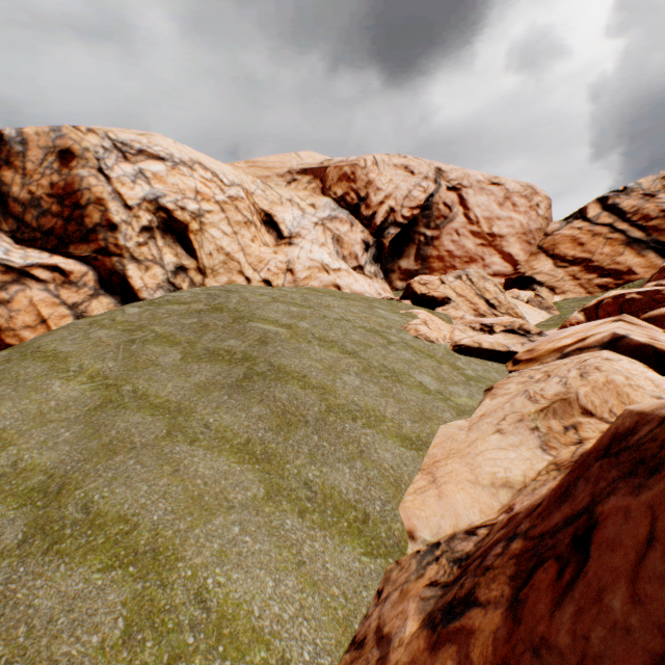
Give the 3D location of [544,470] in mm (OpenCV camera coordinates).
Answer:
(4404, 2853, 6891)

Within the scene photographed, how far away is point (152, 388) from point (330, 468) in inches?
255

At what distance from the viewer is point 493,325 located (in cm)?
1825

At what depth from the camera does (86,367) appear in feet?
38.9

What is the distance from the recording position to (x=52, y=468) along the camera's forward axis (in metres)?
7.62

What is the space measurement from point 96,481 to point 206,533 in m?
2.95

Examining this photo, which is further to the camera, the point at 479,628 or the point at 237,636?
the point at 237,636

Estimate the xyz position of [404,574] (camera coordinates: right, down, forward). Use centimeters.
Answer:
(122, 407, 560)

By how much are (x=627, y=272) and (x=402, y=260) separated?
2022 centimetres

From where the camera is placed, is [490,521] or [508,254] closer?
[490,521]

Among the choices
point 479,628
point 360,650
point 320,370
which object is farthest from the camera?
point 320,370

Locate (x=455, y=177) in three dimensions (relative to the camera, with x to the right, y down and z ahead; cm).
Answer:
(1406, -1774, 3797)

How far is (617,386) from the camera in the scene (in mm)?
8062

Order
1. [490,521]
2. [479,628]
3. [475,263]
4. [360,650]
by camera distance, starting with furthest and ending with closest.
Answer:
[475,263]
[490,521]
[360,650]
[479,628]

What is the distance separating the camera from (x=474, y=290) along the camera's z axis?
25000 millimetres

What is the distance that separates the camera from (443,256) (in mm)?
36812

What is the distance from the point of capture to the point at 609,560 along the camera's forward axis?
2.30 meters

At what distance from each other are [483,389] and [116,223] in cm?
2061

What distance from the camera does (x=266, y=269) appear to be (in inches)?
1023

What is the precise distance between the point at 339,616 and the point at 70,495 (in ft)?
18.8

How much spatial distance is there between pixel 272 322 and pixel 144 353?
203 inches

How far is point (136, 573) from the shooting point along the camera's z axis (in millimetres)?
5152

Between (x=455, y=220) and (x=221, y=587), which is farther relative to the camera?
(x=455, y=220)
